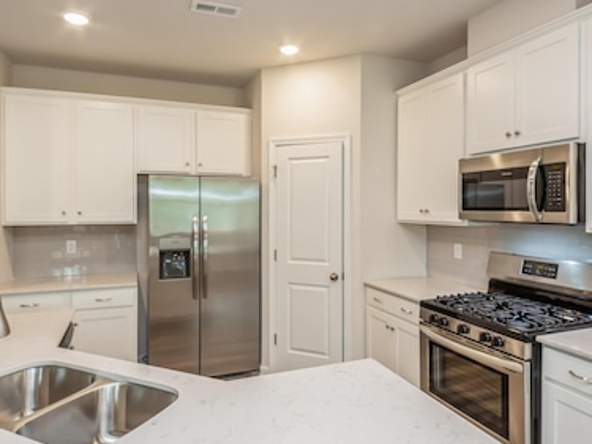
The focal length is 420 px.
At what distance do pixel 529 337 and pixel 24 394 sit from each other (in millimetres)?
2133

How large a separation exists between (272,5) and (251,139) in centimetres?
154

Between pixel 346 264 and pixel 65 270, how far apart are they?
247cm

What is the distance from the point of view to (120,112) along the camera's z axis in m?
3.53

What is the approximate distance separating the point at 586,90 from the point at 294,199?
7.07ft

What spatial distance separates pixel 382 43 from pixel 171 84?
6.88 feet

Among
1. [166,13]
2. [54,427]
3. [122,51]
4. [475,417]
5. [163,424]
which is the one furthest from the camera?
[122,51]

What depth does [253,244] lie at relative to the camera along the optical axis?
3596 mm

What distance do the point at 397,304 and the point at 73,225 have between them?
275 cm

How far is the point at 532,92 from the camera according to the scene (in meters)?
2.26

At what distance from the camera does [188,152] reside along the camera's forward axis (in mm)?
3754

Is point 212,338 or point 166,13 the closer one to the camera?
point 166,13

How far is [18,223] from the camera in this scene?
3.28m

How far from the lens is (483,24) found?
269 centimetres

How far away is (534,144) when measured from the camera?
2263 mm

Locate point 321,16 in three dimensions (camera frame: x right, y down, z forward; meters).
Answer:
(0.16, -1.34, 2.72)

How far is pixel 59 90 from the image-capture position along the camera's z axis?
3.61m

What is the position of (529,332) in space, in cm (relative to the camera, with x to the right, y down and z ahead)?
(107, 51, 195)

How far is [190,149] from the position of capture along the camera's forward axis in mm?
3758

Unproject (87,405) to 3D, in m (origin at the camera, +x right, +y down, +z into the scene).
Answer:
(-0.72, 0.63, 1.46)

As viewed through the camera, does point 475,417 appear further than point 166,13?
No

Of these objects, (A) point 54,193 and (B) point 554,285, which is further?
(A) point 54,193

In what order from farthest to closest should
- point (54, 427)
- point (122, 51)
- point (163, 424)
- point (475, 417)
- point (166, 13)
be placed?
point (122, 51), point (166, 13), point (475, 417), point (54, 427), point (163, 424)
